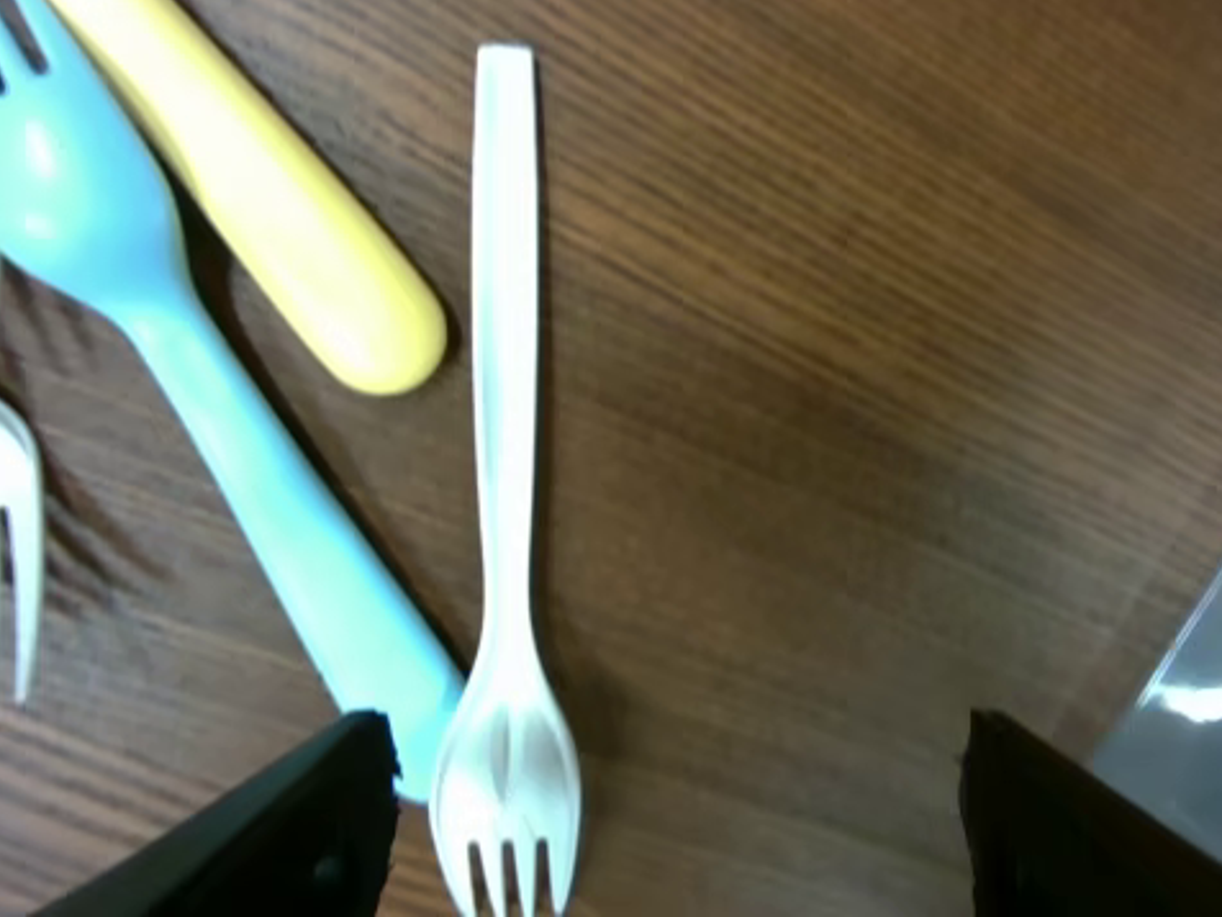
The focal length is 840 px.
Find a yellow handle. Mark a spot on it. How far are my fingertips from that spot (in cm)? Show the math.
Where the fingertips would meet: pixel (676, 752), depth ≈ 9.5 cm
Yellow handle: pixel (327, 263), depth ≈ 13.5 cm
Ahead = object depth − fingertip depth = 13.5 − 9.5 = 4.0 cm
Right of the fingertips ≈ -5.7 cm
Down from the fingertips ≈ -6.5 cm
Straight-line distance = √(ahead² + right² + down²) = √(4.0² + (-5.7)² + (-6.5)²) = 9.5 cm
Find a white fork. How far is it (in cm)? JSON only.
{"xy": [509, 766], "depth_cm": 14.9}
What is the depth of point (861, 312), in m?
0.156
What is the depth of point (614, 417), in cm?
15.3
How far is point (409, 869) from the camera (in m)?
0.166
